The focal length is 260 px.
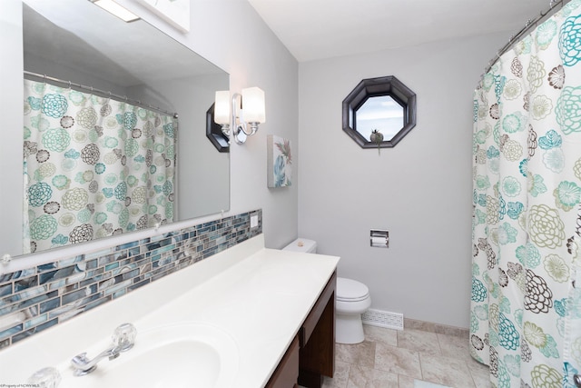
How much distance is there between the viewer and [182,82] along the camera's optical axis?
1166mm

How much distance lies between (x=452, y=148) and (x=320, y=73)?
1347 millimetres

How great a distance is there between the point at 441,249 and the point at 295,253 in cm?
132

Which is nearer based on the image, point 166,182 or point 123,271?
point 123,271

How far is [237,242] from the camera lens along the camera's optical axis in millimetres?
1519

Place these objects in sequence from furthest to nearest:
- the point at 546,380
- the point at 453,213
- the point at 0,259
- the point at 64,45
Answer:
1. the point at 453,213
2. the point at 546,380
3. the point at 64,45
4. the point at 0,259

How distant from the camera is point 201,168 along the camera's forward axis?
1.27 m

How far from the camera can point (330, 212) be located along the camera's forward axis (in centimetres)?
250

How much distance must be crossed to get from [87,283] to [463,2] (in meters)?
2.45

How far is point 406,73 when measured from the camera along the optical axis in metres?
2.24

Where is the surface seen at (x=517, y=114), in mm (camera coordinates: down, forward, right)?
(-420, 1374, 1197)

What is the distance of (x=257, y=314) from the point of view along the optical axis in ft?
3.13

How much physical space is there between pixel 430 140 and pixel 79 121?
230cm

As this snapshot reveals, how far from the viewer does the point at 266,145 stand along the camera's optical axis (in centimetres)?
188

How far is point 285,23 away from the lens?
1.88 m

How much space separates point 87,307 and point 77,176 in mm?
394

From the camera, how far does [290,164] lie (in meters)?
2.23

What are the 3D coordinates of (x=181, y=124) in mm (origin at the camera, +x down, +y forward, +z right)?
(-306, 1158, -485)

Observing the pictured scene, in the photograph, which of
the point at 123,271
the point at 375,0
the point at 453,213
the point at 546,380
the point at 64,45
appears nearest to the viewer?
the point at 64,45

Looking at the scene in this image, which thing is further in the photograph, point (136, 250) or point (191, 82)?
point (191, 82)

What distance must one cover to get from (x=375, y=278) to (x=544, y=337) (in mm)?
1298

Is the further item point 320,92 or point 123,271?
point 320,92

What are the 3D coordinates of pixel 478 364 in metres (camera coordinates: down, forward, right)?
(1.21, 1.85, 1.34)
